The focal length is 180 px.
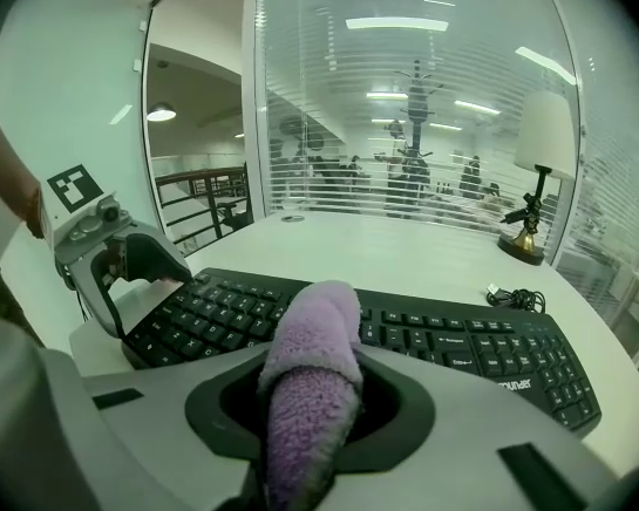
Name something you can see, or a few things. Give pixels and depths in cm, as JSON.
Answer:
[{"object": "purple cloth", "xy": [312, 329], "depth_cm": 7.5}]

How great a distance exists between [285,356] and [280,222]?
0.436 meters

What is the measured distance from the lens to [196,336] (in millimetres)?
119

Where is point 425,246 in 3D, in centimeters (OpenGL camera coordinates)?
(21.2, 1.7, -33.1)

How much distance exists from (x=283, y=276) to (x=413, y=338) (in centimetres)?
17.4

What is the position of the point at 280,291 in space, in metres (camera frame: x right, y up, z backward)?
(-0.038, -0.036, -0.172)

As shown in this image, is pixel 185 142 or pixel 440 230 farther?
pixel 185 142

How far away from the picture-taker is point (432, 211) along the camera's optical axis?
46.5 cm

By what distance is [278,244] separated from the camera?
336 mm

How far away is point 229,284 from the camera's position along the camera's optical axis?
0.588 ft

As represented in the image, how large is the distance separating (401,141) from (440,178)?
150 mm

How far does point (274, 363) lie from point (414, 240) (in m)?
0.373

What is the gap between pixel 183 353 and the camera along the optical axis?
10.2 cm

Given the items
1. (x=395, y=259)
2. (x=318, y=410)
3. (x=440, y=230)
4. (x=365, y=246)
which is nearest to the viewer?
(x=318, y=410)

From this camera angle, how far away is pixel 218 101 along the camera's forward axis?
7.666 ft

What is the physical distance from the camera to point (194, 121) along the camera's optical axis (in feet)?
7.534

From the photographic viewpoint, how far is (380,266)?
26.5cm
